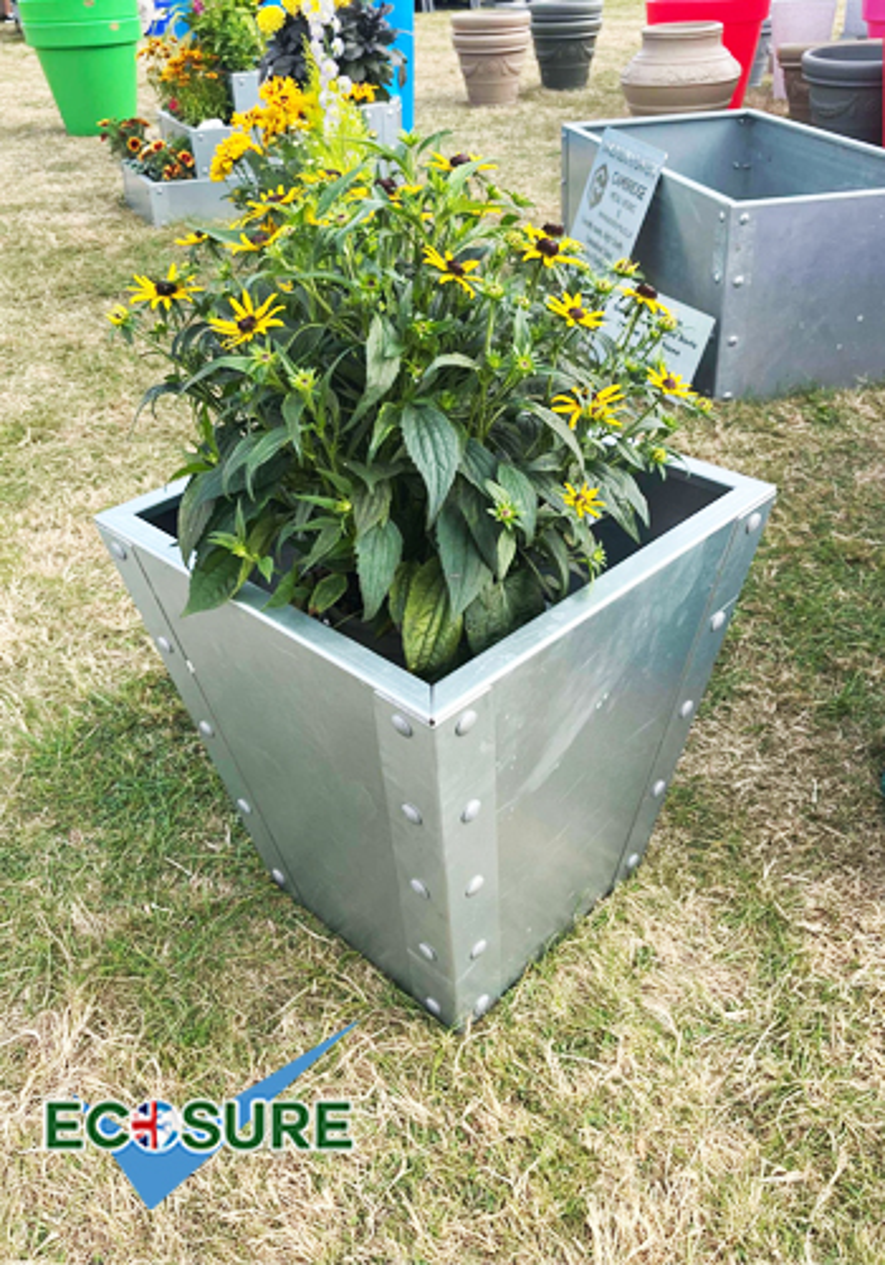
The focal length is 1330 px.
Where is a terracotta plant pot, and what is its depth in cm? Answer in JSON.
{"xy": [681, 69], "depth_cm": 427.9}
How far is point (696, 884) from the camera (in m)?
1.853
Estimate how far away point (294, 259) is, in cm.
125.1
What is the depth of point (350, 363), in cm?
131.7
